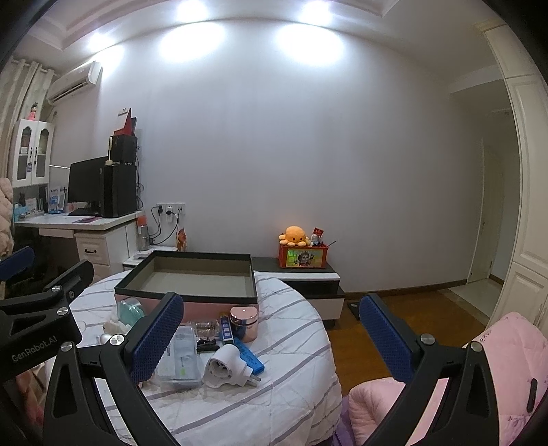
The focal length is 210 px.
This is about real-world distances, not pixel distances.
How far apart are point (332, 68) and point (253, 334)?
6.379 feet

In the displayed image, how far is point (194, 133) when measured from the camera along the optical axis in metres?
1.39

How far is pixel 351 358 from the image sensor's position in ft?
3.54

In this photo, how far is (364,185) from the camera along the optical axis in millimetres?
1588

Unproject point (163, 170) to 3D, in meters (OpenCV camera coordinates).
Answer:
(-0.818, -0.496, 1.432)

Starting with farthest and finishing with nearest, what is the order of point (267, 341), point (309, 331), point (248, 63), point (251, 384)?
point (248, 63)
point (309, 331)
point (267, 341)
point (251, 384)

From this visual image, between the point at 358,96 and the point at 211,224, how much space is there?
1.63 m

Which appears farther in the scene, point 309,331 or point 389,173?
point 389,173

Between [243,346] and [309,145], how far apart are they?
1503mm

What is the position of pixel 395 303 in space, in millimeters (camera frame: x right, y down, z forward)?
(1221, 659, 1715)

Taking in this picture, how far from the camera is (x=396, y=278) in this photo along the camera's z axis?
71.98 inches

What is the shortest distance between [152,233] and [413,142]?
2449mm

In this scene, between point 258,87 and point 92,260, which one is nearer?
point 92,260

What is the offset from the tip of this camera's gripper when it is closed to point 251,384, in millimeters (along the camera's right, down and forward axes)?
(-26, 159, 97)

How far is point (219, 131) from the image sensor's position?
55.37 inches

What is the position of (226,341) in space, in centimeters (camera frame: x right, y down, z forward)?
(-6.3, 15.2, 27.3)

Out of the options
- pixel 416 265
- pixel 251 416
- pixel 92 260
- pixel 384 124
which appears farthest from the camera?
pixel 416 265

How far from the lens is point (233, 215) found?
156.3 cm

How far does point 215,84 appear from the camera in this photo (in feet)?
4.29

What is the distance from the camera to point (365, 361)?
103.3cm

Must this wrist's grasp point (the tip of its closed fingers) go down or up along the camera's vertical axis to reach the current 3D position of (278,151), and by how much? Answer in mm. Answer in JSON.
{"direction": "up", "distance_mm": 651}

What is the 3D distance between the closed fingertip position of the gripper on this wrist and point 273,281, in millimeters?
422

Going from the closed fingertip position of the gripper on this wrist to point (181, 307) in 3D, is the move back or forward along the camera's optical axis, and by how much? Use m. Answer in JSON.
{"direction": "back", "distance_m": 0.027}

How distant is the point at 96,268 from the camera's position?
1015 millimetres

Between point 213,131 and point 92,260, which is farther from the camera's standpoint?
point 213,131

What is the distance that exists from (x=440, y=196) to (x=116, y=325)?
8.323ft

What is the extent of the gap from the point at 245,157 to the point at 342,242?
102.8cm
